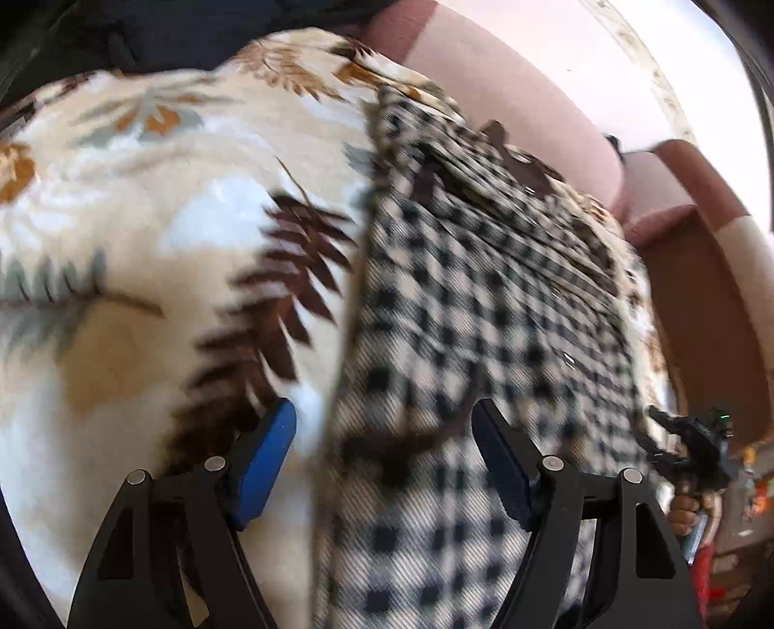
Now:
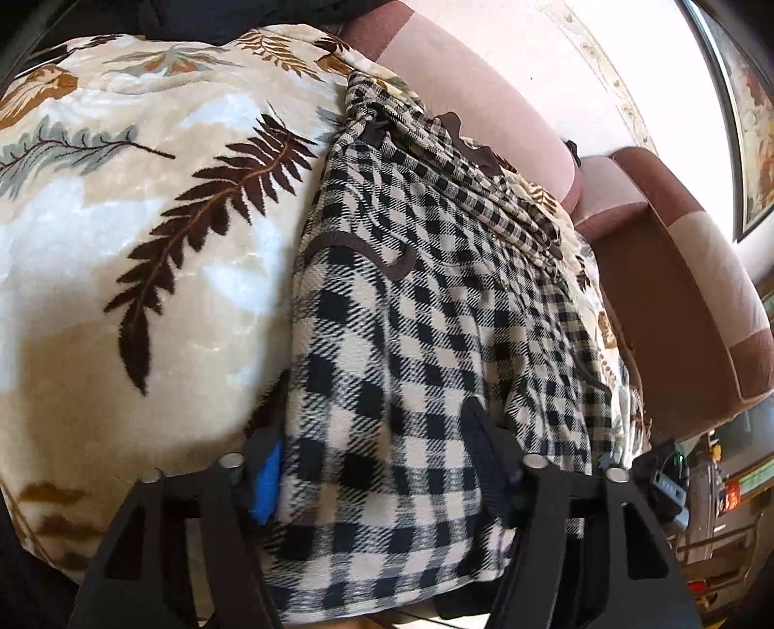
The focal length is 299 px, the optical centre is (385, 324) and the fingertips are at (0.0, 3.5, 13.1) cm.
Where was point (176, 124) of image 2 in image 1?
[155, 246]
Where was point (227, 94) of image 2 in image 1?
[213, 181]
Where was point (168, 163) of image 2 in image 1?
[155, 329]
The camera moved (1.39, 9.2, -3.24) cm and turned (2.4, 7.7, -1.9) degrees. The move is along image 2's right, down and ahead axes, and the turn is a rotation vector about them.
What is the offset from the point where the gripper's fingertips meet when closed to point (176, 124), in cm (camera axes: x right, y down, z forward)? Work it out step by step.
In image 1: (155, 246)
Lens distortion: too large to triangulate
Estimated depth ~ 12.0 cm
Right of the camera ~ -13.1 cm
Down from the camera ~ -12.5 cm
Offset = (right, down, depth) - fingertips = (-13.1, -12.5, 12.0) - (0.0, 3.5, 13.1) = (-13.1, -16.0, -1.1) cm
Is that point where the fingertips would close? no
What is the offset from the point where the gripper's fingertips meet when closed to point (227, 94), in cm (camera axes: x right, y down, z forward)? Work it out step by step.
In image 1: (213, 181)
Lens distortion: too large to triangulate
Estimated depth ~ 13.9 cm
Right of the camera ~ -11.0 cm
Down from the camera ~ -16.1 cm
Offset = (right, down, depth) - fingertips = (-11.0, -16.1, 13.9) - (0.0, 3.5, 13.1) = (-11.0, -19.6, 0.8) cm
Is that point where the fingertips would close? no
